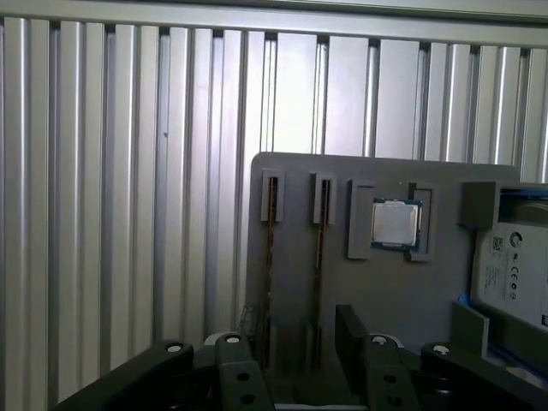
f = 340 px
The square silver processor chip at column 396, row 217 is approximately 0.03 meters in width.
